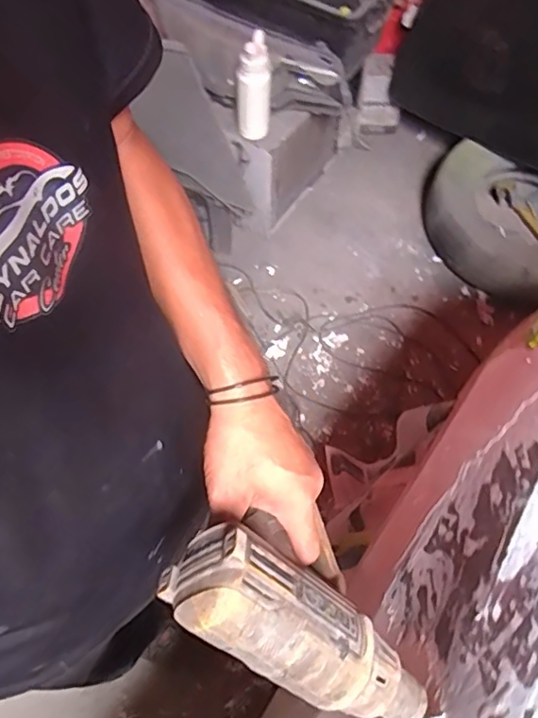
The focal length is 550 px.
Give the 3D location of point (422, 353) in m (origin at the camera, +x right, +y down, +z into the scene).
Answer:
(0.479, -0.016, 1.724)

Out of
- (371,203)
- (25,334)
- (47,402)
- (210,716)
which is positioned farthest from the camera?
(371,203)

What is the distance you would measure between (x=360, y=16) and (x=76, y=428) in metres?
1.507

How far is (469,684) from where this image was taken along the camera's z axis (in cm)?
44.8

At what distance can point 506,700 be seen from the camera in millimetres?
419

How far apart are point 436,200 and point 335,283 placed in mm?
425

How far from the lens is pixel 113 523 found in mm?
368

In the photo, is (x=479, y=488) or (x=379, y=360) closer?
(x=479, y=488)

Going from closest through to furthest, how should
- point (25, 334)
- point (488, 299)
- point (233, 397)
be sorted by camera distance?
point (25, 334), point (233, 397), point (488, 299)

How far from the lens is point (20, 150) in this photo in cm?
23.0

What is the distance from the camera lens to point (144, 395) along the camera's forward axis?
36.7 cm

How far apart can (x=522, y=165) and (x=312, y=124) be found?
2.431 feet

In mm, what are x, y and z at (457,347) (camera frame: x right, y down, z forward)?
(581, -36, 1702)

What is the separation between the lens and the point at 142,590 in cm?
46.7

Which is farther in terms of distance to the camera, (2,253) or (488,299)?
(488,299)

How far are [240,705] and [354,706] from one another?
1019 mm

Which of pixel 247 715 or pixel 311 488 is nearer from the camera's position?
pixel 311 488

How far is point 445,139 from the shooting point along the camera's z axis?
1.971 m

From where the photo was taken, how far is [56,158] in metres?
0.247

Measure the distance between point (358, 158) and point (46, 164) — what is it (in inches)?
78.06

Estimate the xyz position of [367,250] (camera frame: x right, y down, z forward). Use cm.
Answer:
(33.6, -36.8, 188.0)

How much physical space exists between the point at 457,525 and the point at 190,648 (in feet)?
3.043

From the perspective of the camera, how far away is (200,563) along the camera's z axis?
0.350 meters
